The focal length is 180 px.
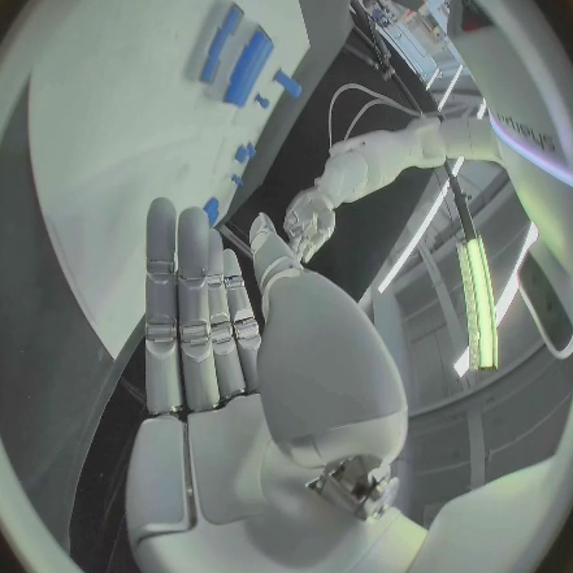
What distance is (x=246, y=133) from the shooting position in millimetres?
243

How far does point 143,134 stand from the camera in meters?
0.077

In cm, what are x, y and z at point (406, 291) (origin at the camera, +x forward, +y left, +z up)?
(273.9, -214.2, -7.3)

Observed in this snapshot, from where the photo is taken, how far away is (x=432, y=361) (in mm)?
1981

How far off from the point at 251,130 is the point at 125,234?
245 mm

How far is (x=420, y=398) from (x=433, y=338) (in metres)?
0.737

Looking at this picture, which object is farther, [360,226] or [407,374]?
[407,374]

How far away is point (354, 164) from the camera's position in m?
0.329

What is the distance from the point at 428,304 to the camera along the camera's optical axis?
2278 millimetres

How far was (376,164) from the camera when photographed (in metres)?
0.338

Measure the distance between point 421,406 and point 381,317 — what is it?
1.231 meters

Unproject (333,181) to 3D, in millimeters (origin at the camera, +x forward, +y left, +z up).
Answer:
(343, -101, 179)

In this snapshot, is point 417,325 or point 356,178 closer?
point 356,178

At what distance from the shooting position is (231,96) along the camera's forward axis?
0.119 m

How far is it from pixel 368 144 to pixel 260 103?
0.880ft

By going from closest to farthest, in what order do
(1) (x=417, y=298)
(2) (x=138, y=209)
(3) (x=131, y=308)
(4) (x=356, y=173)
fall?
(2) (x=138, y=209)
(3) (x=131, y=308)
(4) (x=356, y=173)
(1) (x=417, y=298)

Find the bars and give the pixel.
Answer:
(246,65)

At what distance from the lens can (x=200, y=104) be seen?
112mm
